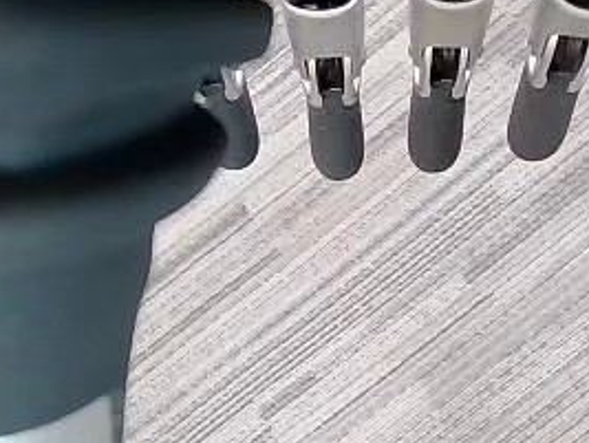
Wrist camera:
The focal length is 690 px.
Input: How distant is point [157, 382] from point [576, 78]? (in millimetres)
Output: About 513 millimetres.
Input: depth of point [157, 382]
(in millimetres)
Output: Point [157, 382] sits about 607 millimetres away.
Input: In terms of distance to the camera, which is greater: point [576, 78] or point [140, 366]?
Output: Point [140, 366] is farther.
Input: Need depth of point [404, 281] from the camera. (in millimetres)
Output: I'd say 596 millimetres.
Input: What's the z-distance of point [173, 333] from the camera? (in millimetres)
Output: Close to 622 millimetres.
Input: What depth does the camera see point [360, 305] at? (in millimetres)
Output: Its depth is about 596 millimetres.
